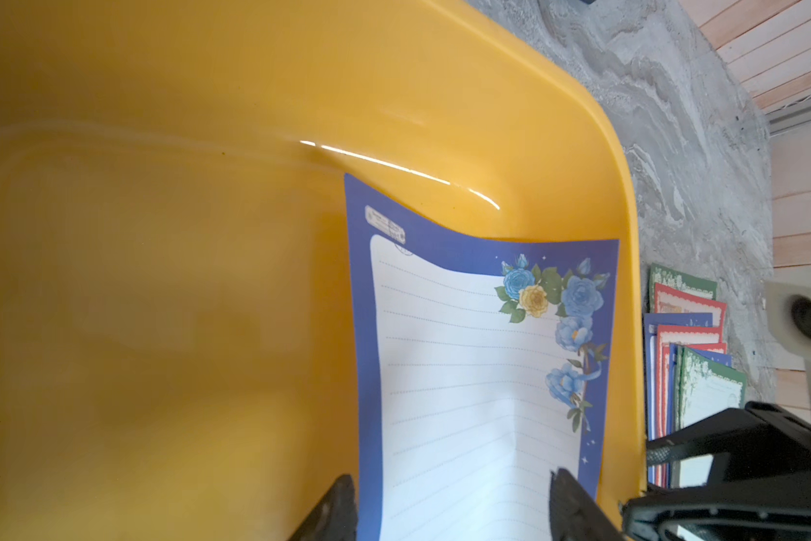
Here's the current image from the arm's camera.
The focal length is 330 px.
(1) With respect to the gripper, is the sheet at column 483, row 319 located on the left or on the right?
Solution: Right
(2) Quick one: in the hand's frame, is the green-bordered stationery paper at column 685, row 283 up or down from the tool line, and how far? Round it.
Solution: 5 cm down
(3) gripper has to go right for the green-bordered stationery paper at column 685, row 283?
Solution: Yes
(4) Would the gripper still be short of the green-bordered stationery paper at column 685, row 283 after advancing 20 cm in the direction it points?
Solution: Yes
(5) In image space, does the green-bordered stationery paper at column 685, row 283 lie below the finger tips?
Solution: No
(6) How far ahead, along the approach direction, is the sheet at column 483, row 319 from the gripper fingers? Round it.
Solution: 9 cm
